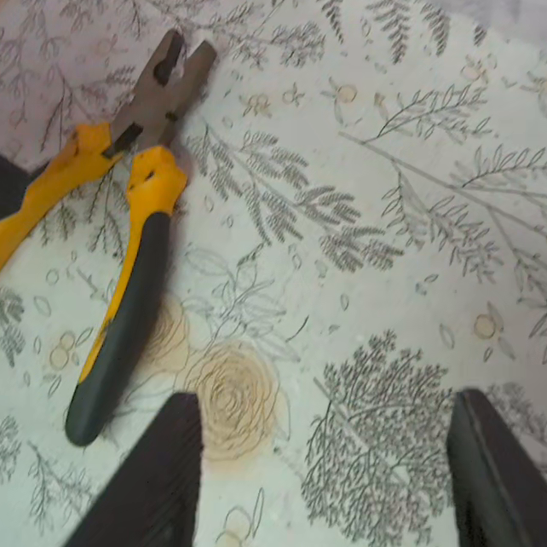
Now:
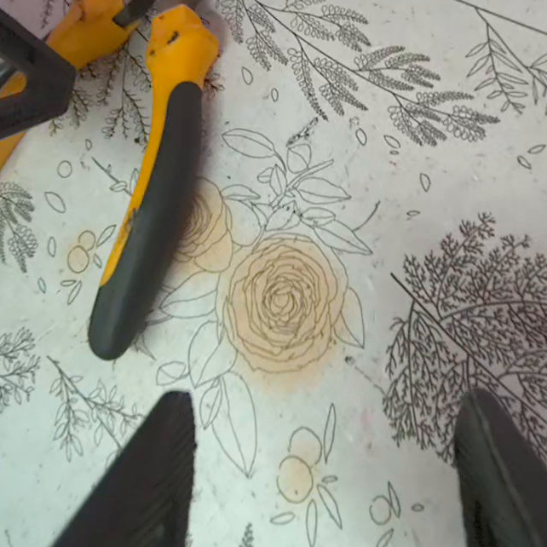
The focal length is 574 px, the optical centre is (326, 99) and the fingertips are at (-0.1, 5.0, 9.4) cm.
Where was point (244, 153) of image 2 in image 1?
[203, 271]
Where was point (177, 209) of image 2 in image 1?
[145, 317]
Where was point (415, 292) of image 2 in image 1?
[331, 394]
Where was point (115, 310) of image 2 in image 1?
[89, 403]
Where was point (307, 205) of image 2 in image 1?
[251, 317]
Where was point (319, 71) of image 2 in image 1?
[266, 203]
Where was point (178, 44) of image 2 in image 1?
[153, 181]
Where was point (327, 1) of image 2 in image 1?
[276, 144]
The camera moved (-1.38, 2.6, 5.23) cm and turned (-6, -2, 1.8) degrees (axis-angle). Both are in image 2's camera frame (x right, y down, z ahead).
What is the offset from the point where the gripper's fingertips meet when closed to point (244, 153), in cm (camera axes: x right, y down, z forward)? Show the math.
In image 1: (203, 271)
Lens distortion: small, but non-square pixels can throw off triangulation
Estimated depth: about 19.6 cm
Right of the camera = (x - centre x) * depth / focal length = (244 - 326) * 19.6 / 574 = -2.8 cm
Down from the camera = (y - centre y) * depth / focal length = (153 - 99) * 19.6 / 574 = 1.8 cm
From the fingertips = (right, down, depth) - fingertips = (-2.8, 1.8, 19.6) - (-0.1, 5.0, 9.4) = (-2.7, -3.2, 10.2) cm
Between the fingers? no
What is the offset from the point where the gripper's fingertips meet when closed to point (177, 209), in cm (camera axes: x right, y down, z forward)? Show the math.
In image 1: (145, 317)
Lens distortion: small, but non-square pixels can throw off triangulation
Estimated depth: about 18.0 cm
Right of the camera: about -4.7 cm
Down from the camera: about 3.2 cm
From the fingertips = (right, down, depth) - fingertips = (-4.7, 3.2, 18.0) - (-0.1, 5.0, 9.4) = (-4.6, -1.8, 8.6) cm
Between the fingers? no
